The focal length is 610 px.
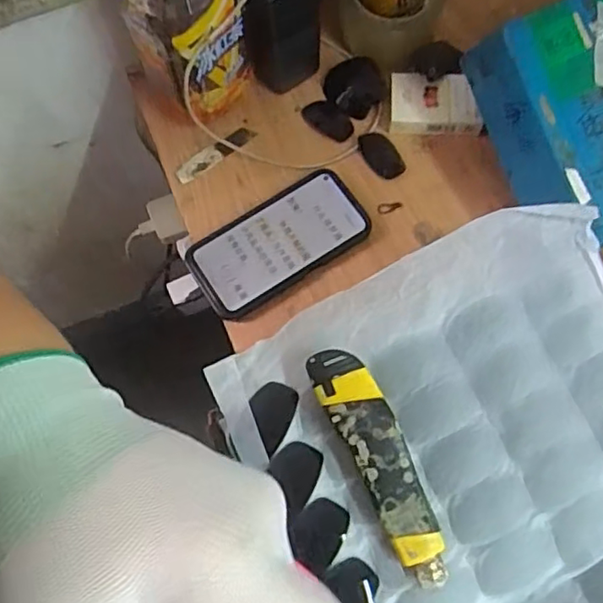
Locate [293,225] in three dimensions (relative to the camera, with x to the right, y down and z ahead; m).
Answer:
(-0.007, -0.071, 0.567)

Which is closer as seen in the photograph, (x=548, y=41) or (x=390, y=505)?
(x=390, y=505)

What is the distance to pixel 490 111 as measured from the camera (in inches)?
20.68

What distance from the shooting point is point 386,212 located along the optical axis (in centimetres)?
58.3

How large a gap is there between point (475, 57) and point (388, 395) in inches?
11.82

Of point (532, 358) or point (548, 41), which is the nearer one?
point (532, 358)

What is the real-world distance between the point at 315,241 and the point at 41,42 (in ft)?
1.040

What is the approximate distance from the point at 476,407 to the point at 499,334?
52 millimetres

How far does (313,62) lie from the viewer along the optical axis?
0.631 m

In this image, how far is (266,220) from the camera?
56.7 cm

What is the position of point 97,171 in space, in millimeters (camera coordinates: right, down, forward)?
(-268, -170, 800)

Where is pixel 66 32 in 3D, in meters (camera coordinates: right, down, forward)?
(-0.218, -0.250, 0.566)

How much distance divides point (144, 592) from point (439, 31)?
605 mm

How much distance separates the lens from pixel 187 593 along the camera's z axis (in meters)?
0.161

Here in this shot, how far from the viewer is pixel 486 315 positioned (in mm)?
418

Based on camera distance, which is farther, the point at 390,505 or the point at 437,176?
the point at 437,176

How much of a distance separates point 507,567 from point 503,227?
0.723 feet

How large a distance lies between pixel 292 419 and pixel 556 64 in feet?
1.115

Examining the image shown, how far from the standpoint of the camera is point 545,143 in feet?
1.557

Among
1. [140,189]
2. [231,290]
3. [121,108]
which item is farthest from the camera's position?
[140,189]

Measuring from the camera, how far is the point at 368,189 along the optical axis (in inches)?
23.39

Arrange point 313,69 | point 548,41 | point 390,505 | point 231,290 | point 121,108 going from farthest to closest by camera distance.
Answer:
point 121,108
point 313,69
point 231,290
point 548,41
point 390,505

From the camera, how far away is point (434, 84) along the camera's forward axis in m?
0.600
